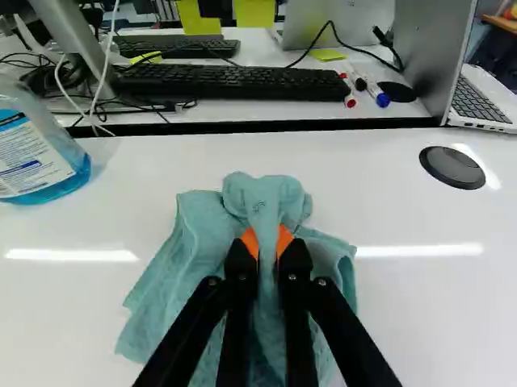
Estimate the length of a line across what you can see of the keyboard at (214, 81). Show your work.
Physical span ≈ 42.8 cm
Edge pixels: (115, 79), (346, 85)
Apparent span = sqrt((346 - 115)^2 + (85 - 79)^2) = 231 px
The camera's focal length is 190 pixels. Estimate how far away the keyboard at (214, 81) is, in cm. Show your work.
Depth = focal length * physical span / apparent span = 190 * 42.8 / 231 = 35.2 cm
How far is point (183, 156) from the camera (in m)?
0.285
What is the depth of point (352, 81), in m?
0.416
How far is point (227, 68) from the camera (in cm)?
40.0
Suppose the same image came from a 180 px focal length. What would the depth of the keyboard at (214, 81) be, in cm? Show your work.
Depth = focal length * physical span / apparent span = 180 * 42.8 / 231 = 33.4 cm
